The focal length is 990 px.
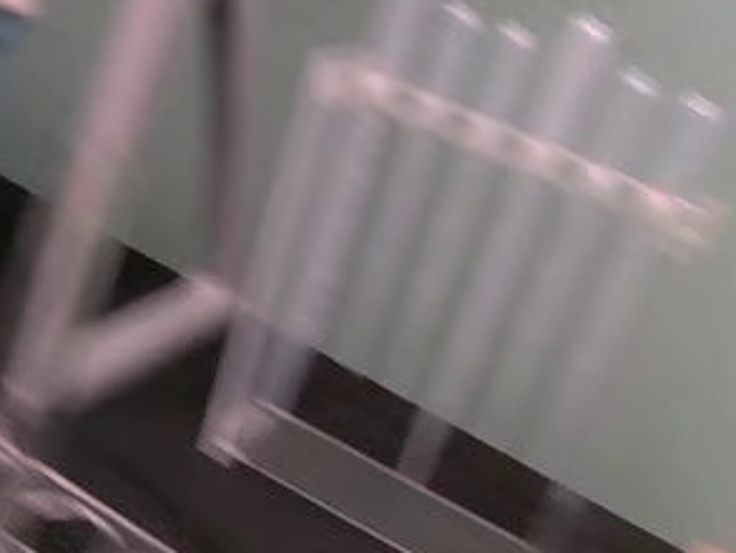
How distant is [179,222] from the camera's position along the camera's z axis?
1.00 metres

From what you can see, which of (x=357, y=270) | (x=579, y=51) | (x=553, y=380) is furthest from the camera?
(x=357, y=270)

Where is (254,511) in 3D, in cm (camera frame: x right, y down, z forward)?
(-4.9, 10.2, 42.6)

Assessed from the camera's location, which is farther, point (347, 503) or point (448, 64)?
point (347, 503)

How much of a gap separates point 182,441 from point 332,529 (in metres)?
0.08

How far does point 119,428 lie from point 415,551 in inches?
5.78

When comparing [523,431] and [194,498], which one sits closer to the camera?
[194,498]

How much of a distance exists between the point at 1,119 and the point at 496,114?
84.2 centimetres

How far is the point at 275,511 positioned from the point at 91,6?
700 millimetres

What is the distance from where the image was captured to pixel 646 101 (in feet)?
1.14

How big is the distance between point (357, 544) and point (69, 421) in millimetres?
145

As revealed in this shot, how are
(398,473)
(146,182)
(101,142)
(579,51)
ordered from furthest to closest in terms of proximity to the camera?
(146,182) > (398,473) > (101,142) > (579,51)

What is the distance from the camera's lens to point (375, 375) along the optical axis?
92.3 centimetres

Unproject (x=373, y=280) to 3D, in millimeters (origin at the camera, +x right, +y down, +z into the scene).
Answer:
(4, 4, 888)

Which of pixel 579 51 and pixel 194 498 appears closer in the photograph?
pixel 579 51

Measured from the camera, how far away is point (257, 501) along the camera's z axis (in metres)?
0.43

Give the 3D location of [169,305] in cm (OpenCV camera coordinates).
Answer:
(-10.9, 1.6, 54.3)

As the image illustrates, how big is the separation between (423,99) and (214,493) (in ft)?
0.63

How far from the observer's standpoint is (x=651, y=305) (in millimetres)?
773

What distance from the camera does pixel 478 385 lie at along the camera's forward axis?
82.8 cm

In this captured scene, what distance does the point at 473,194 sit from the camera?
770 mm

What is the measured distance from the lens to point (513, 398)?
79.7 centimetres

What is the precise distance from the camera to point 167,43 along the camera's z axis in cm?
40.4
